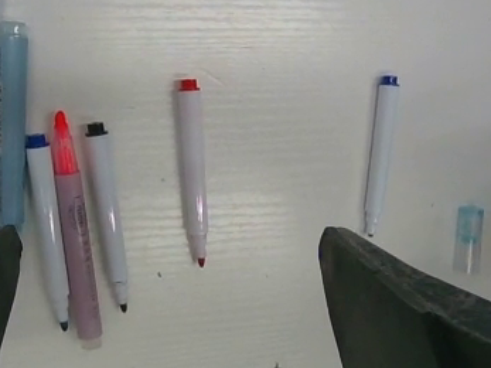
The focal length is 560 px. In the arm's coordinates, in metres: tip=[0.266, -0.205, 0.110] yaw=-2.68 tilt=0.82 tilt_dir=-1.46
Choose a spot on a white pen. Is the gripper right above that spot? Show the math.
White pen: at (99, 154)
Spot straight below the gripper: (99, 187)
Offset right in the picture: about 0.000 m
Offset up in the picture: about 0.015 m
Picture right, in the arm's axes = (cos(yaw), sin(yaw)) = (cos(-2.68), sin(-2.68)) = (-0.895, -0.445)
Picture up, in the arm's axes = (-sin(yaw), cos(yaw)) = (0.445, -0.895)
Move = offset right * picture right + offset up * picture up = 0.000 * (-0.895, -0.445) + 0.015 * (0.445, -0.895) = (0.007, -0.013) m
Target = tip + move = (0.266, -0.205) + (0.007, -0.013) = (0.273, -0.218) m
Distance to move = sqrt(0.007^2 + (-0.013)^2) = 0.015 m
Lined up (within 0.02 m)? 0.015 < 0.02, so yes
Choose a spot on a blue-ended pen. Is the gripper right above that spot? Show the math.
Blue-ended pen: at (12, 31)
Spot straight below the gripper: (99, 187)
Offset right in the picture: about -0.034 m
Offset up in the picture: about 0.064 m
Picture right, in the arm's axes = (cos(yaw), sin(yaw)) = (cos(-2.68), sin(-2.68)) = (-0.895, -0.445)
Picture up, in the arm's axes = (-sin(yaw), cos(yaw)) = (0.445, -0.895)
Move = offset right * picture right + offset up * picture up = -0.034 * (-0.895, -0.445) + 0.064 * (0.445, -0.895) = (0.059, -0.042) m
Target = tip + move = (0.266, -0.205) + (0.059, -0.042) = (0.325, -0.247) m
Distance to move = sqrt(0.059^2 + (-0.042)^2) = 0.072 m
Lined up (within 0.02 m)? 0.072 >= 0.02, so no
